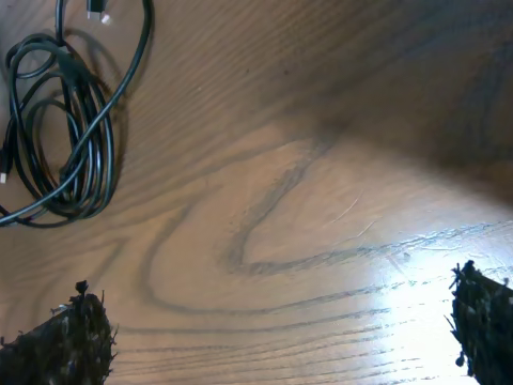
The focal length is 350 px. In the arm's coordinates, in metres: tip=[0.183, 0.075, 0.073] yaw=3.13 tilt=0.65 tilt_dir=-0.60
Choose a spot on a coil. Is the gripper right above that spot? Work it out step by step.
Coil: pixel (59, 140)
Going straight down, the gripper lands at: (364, 250)
Offset right in the picture ~ -0.269 m
Offset up in the picture ~ 0.060 m
Picture right, in the arm's axes = (cos(yaw), sin(yaw)) = (cos(3.13), sin(3.13)) = (-1.000, 0.012)
Picture up, in the arm's axes = (-sin(yaw), cos(yaw)) = (-0.012, -1.000)
Move = offset right * picture right + offset up * picture up = -0.269 * (-1.000, 0.012) + 0.060 * (-0.012, -1.000) = (0.268, -0.063) m
Target = tip + move = (0.183, 0.075) + (0.268, -0.063) = (0.451, 0.012) m
Length of the move = sqrt(0.268**2 + (-0.063)**2) = 0.275 m
Lined up (within 0.02 m)? 0.275 >= 0.02, so no
